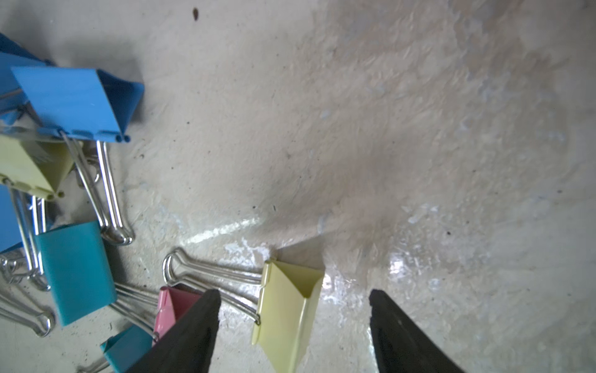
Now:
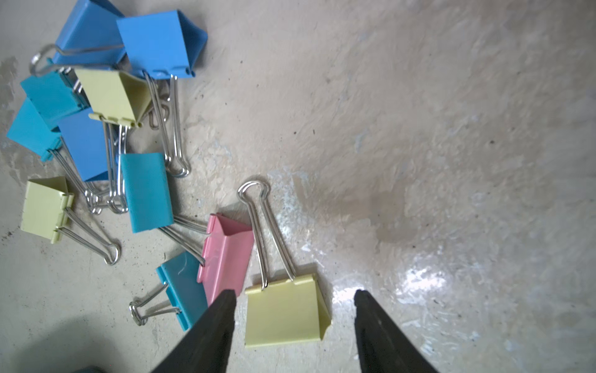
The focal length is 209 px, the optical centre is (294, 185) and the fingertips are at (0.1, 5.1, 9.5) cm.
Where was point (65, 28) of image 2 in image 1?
out of view
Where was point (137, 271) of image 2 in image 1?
[78, 341]
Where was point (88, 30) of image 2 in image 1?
out of view
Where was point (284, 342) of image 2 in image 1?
out of view
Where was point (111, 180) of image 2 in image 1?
[28, 251]
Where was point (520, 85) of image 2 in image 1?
[475, 182]
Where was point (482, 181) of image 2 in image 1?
[438, 268]
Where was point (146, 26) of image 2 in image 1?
[56, 82]
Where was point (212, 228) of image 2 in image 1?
[163, 303]
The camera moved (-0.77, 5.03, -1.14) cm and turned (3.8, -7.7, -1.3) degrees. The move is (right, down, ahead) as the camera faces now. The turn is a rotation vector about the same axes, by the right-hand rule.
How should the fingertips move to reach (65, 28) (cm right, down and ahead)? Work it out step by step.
Same point in image 1: out of view, so can't triangulate
Depth by eye ≈ 14.2 cm
Right of the camera ≈ -15.7 cm
Down from the camera ≈ -10.0 cm
From the fingertips = (right, down, depth) - fingertips = (-15.7, -10.0, 14.2) - (0.1, 5.1, 9.5) = (-15.8, -15.1, 4.7) cm
If I closed now, would that point be between the fingertips? no
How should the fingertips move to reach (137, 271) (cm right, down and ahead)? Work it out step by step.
Same point in image 1: (78, 341)
Lens distortion: small
Without the rotation = (78, 341) rotated by (-3.8, 7.7, 1.3) degrees = (118, 339)
Parallax in y = 339 - 271 = 68 px
Pixels from centre = 339 - 185 = 154 px
Depth = (focal length × move down - pixels from centre × move ahead) / parallax = (209 × 5.03 - 154 × (-1.14)) / 68 = (1051.27 - (-175.56)) / 68 = 1226.83 / 68 = 18.0 cm
Right of the camera ≈ -13.5 cm
Down from the camera ≈ 7.0 cm
From the fingertips = (right, down, depth) - fingertips = (-13.5, 7.0, 18.0) - (0.1, 5.1, 9.5) = (-13.6, 1.9, 8.5) cm
If I closed now, would that point be between the fingertips? no
